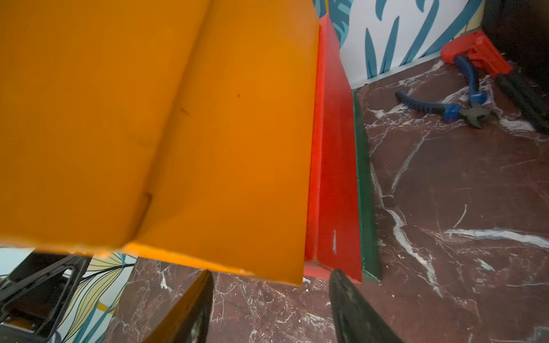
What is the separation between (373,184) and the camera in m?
0.341

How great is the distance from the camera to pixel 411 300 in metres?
0.247

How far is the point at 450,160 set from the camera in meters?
0.293

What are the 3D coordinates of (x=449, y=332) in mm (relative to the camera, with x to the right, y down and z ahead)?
(204, 173, 218)

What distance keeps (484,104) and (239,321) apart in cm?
54.0

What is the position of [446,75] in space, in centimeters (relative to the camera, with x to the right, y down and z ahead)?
(32.8, -16.2, 35.7)

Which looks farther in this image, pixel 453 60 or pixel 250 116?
pixel 453 60

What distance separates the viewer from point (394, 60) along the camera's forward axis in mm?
445

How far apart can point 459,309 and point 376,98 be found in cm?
35.7

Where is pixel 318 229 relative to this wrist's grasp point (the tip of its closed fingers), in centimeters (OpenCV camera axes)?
(2.9, -1.6, 2.1)

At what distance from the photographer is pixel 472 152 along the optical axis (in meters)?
0.282

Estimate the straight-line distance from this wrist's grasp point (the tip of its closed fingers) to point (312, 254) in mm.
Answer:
28

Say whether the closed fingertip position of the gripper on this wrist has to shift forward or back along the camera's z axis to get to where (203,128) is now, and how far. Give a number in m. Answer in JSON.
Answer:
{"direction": "back", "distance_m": 0.020}

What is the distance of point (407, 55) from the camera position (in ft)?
1.417

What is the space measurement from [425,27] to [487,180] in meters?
0.308

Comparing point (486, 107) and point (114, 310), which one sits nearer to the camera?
point (486, 107)

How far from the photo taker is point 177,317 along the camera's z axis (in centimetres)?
6.6

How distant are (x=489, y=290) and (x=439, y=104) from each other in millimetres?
254

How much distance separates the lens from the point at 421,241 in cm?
26.8

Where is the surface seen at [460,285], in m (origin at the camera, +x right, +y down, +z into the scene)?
(0.228, 0.130, 0.230)

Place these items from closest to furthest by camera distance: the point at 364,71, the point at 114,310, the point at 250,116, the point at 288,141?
the point at 250,116, the point at 288,141, the point at 364,71, the point at 114,310

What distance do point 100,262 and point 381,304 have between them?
84.7 cm

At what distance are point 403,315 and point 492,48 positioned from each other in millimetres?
415

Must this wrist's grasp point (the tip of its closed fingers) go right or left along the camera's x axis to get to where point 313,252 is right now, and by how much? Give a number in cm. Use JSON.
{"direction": "right", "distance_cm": 2.4}

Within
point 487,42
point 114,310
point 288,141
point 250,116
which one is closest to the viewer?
point 250,116

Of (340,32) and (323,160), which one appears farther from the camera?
(340,32)

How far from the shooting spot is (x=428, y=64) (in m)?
0.390
